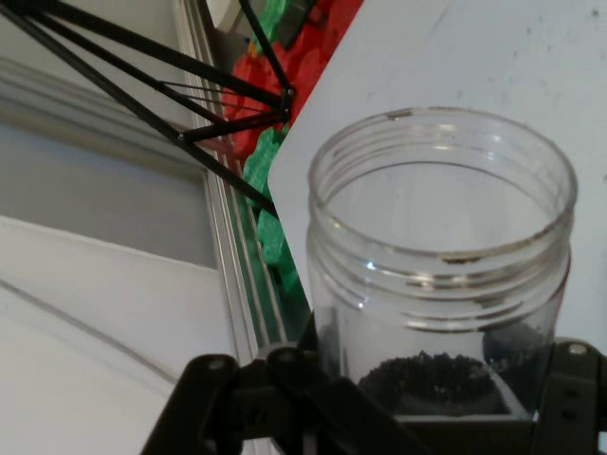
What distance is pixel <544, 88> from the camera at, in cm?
40.2 cm.

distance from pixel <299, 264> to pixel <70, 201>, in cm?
40.6 cm.

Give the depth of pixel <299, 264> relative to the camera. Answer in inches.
24.7 in.

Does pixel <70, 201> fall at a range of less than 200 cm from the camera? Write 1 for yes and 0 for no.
1

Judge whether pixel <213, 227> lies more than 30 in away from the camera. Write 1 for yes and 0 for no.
1

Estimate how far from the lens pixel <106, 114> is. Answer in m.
0.986 m.

